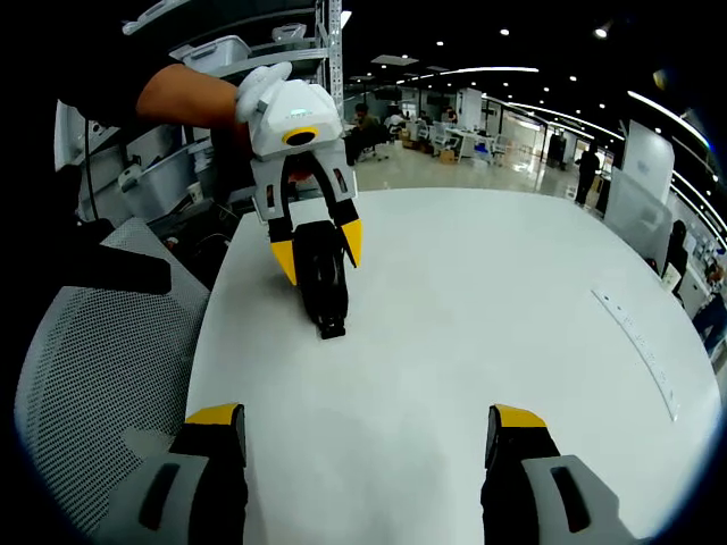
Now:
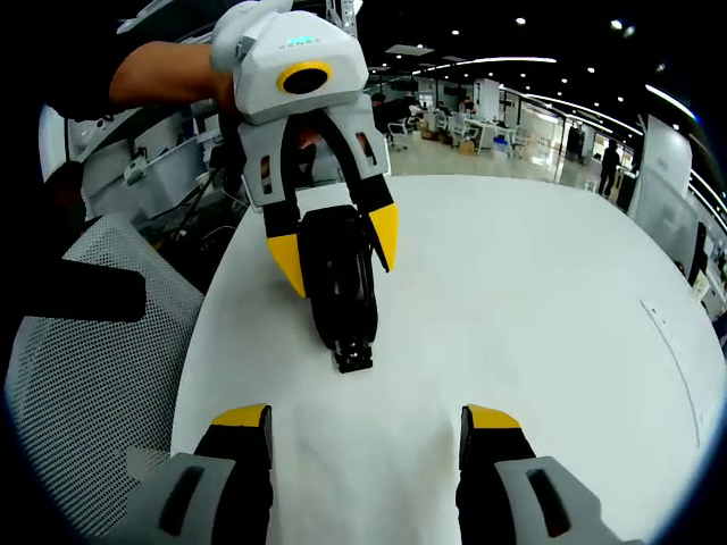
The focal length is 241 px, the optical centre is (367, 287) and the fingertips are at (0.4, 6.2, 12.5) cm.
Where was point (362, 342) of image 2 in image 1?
[337, 316]
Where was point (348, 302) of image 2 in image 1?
[327, 287]
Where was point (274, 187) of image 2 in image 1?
[276, 207]
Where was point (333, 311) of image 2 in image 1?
[317, 294]
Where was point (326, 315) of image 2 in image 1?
[312, 297]
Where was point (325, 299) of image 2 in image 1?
[314, 284]
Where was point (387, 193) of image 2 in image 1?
[355, 212]
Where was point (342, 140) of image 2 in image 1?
[323, 173]
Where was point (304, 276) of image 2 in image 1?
[296, 270]
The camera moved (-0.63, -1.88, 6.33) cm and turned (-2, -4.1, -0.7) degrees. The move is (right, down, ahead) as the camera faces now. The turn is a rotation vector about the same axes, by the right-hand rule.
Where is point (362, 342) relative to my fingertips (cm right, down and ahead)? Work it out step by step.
Same point in image 1: (337, 316)
Lens distortion: small
Without the rotation = (337, 316) rotated by (2, 4.1, 0.7) degrees = (354, 307)
Shift in y = 307 − 342 = -35 px
Pixels from centre = 307 − 287 = 20 px
Depth = (focal length × move down − pixels from centre × move ahead) / shift = (241 × (-1.88) − 20 × 6.33) / (-35) = (-453.08 − 126.6) / (-35) = -579.68 / (-35) = 16.6 cm
Right of the camera = (x − centre x) × depth / focal length = (362 − 367) × 16.6 / 241 = -0.3 cm
Down from the camera = (y − centre y) × depth / focal length = (342 − 287) × 16.6 / 241 = 3.8 cm
Offset = (right, down, depth) − fingertips = (-0.3, 3.8, 16.6) − (0.4, 6.2, 12.5) = (-0.7, -2.4, 4.1) cm
Between the fingers? no
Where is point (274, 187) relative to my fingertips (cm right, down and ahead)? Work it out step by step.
Same point in image 1: (276, 207)
Lens distortion: large, but it has little effect on this depth
Without the rotation = (276, 207) rotated by (2, 4.1, 0.7) degrees = (295, 199)
Shift in x = 295 − 274 = 21 px
Pixels from centre = 295 − 367 = -72 px
Depth = (focal length × move right − pixels from centre × move ahead) / shift = (241 × (-0.63) − (-72) × 6.33) / 21 = (-151.83 − (-455.76)) / 21 = 303.93 / 21 = 14.5 cm
Right of the camera ≈ -6.3 cm
Down from the camera ≈ -6.8 cm
Offset = (right, down, depth) − fingertips = (-6.3, -6.8, 14.5) − (0.4, 6.2, 12.5) = (-6.7, -13.0, 2.0) cm
Between the fingers? no
